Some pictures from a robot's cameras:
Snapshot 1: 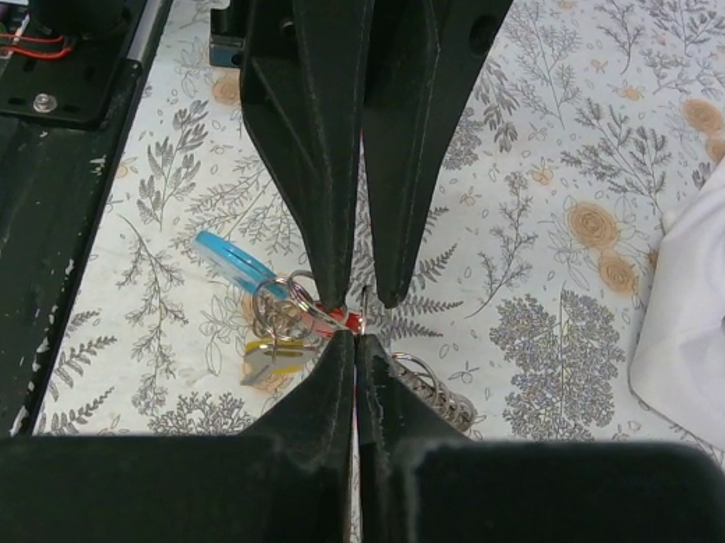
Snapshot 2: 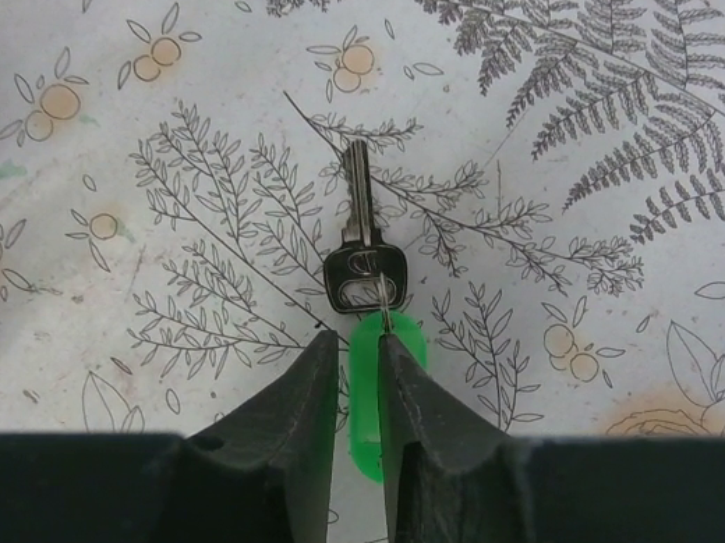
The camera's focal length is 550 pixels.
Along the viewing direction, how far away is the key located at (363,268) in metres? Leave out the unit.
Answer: 0.156
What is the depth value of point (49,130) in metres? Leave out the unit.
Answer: 0.168
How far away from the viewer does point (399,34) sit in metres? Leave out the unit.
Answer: 0.171
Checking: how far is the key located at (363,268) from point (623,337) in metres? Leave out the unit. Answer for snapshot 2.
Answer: 0.078
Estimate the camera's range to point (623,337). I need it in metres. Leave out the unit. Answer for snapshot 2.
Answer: 0.158
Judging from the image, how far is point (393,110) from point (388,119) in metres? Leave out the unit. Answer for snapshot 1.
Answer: 0.005
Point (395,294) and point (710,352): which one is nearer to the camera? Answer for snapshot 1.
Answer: point (395,294)
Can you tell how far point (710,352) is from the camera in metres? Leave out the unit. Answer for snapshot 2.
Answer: 0.157
